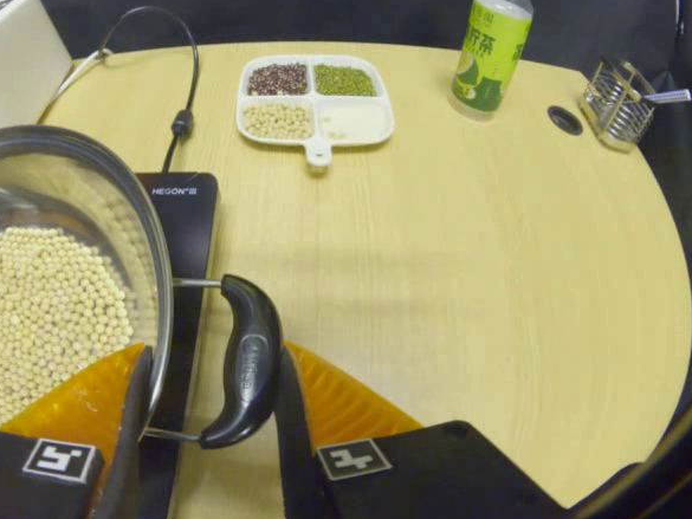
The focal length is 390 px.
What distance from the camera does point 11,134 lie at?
151 millimetres

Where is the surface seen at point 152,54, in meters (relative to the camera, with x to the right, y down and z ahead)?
(-0.257, -0.333, 0.414)

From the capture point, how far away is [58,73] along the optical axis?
0.344m

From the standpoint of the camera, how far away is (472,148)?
0.382 metres

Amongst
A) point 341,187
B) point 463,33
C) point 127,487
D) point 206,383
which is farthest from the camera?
point 463,33

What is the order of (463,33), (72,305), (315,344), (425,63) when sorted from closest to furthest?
(72,305), (315,344), (425,63), (463,33)

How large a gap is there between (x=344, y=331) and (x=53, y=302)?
0.202m

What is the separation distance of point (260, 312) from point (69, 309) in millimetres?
140

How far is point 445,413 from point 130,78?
545 mm

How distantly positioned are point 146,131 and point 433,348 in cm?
36.5

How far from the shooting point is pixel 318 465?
7.7 centimetres

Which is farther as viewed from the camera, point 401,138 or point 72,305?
point 401,138

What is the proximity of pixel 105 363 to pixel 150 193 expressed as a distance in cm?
17.0

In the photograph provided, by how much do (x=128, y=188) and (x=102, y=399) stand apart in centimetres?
11.1

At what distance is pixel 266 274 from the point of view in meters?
0.293

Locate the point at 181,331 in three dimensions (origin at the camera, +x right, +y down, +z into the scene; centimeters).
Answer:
(-9.0, 4.9, 20.0)

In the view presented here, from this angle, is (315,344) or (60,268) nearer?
(60,268)

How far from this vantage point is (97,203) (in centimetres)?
17.9

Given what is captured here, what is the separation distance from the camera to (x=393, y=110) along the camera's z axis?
1.301 feet

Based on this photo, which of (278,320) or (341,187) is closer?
(278,320)

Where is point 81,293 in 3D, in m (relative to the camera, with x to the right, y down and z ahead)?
(-0.157, 0.030, 0.190)

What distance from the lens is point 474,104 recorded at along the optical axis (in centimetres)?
38.8

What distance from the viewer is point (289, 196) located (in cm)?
32.9
